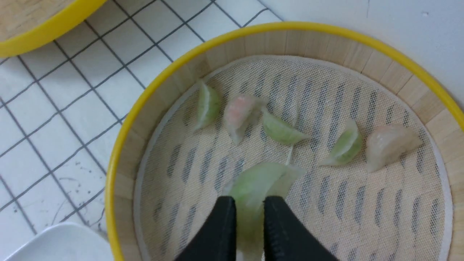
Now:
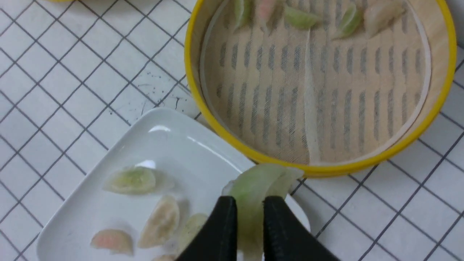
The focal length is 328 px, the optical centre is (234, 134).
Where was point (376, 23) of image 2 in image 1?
[383, 155]
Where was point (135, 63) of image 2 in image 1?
[64, 147]
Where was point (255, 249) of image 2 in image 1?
on the gripper
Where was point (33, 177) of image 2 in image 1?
out of view
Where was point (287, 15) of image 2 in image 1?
[265, 125]
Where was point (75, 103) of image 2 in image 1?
out of view
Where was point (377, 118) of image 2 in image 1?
out of view
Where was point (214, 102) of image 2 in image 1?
[144, 229]
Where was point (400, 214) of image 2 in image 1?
out of view
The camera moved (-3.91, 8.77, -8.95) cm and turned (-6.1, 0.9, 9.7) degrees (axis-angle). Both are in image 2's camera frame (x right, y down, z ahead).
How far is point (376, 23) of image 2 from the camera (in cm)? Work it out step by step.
Same point in image 1: (383, 155)
Lens distortion: small
Without the rotation = (383, 155) rotated by (6.1, -0.9, -9.7) degrees = (376, 95)
Parallax in y = 95 - 23 = 72 px
Pixels from centre = 95 - 134 = -39 px
Depth = (focal length * move down - pixels from centre * move ahead) / parallax = (328 * 8.77 - (-39) * (-8.95)) / 72 = (2876.56 - 349.05) / 72 = 2527.51 / 72 = 35.1 cm
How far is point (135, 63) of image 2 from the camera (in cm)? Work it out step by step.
Same point in image 1: (64, 147)
Lens distortion: small
Without the rotation = (64, 147) rotated by (6.1, -0.9, -9.7) degrees = (60, 141)
Parallax in y = 141 - 63 = 78 px
Pixels from centre = 141 - 134 = 7 px
Depth = (focal length * move down - pixels from centre * move ahead) / parallax = (328 * 8.77 - 7 * (-8.95)) / 78 = (2876.56 - (-62.65)) / 78 = 2939.21 / 78 = 37.7 cm
